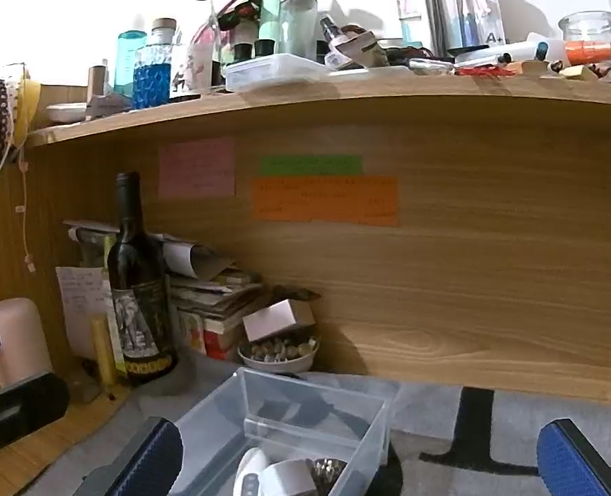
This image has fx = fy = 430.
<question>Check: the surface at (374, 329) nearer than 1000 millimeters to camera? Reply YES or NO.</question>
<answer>YES.</answer>
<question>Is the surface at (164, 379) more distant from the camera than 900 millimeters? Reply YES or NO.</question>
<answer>NO.</answer>
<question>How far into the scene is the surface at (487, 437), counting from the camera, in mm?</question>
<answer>Looking through the camera, the surface at (487, 437) is about 391 millimeters away.</answer>
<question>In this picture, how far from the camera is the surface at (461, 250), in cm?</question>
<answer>From the viewpoint of this photo, the surface at (461, 250) is 50.2 centimeters away.</answer>
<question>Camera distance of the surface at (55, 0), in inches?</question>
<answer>The depth of the surface at (55, 0) is 29.5 inches.</answer>
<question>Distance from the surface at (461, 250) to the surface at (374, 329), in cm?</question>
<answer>The Euclidean distance from the surface at (374, 329) to the surface at (461, 250) measures 16.1 centimeters.</answer>
